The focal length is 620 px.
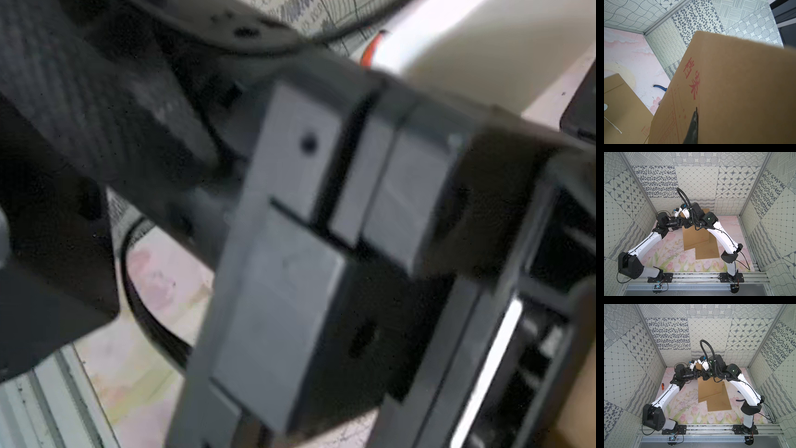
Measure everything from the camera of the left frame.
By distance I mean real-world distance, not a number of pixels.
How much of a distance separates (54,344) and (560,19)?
144mm

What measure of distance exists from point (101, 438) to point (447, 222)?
597mm

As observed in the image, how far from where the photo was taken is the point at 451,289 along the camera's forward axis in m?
0.099

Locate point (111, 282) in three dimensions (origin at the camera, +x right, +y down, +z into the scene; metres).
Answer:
(-0.046, 0.015, 0.185)

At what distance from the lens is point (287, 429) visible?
8.8 cm

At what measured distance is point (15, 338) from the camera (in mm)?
174

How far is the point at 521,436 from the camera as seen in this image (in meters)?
0.100

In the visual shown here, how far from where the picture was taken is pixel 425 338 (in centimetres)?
10.3

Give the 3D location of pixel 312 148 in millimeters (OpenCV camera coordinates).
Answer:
(3, -9, 85)

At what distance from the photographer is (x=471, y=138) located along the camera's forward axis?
0.074 meters

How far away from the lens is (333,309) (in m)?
0.083

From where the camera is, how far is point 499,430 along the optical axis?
100 mm

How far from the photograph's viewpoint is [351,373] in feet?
0.304

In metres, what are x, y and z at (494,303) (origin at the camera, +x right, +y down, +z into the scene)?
(0.031, 0.012, 0.093)

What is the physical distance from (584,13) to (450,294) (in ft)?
0.174

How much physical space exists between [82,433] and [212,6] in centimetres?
54.7
